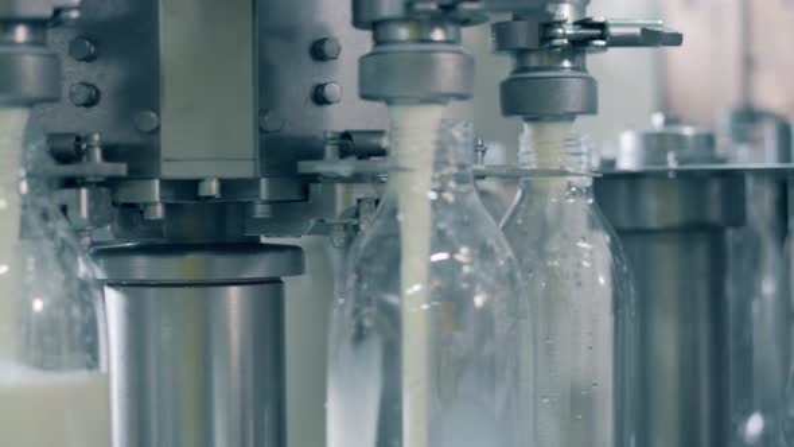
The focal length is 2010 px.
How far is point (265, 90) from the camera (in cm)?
98.1
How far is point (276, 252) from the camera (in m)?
1.015
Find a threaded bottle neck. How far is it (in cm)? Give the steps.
Location: (553, 147)
Edges: (520, 140), (588, 155)
Apparent size = sqrt((588 - 520)^2 + (155 - 140)^2) = 70 px
True size ≈ 3.7 cm
Depth = focal length * true size / apparent size = 2010 * 3.7 / 70 = 106.2 cm
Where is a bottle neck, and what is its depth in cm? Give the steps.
Location: (428, 151)
Edges: (396, 105), (462, 190)
Apparent size = sqrt((462 - 396)^2 + (190 - 105)^2) = 108 px
True size ≈ 5.0 cm
Depth = focal length * true size / apparent size = 2010 * 5.0 / 108 = 93.1 cm
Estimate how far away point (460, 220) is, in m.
0.969
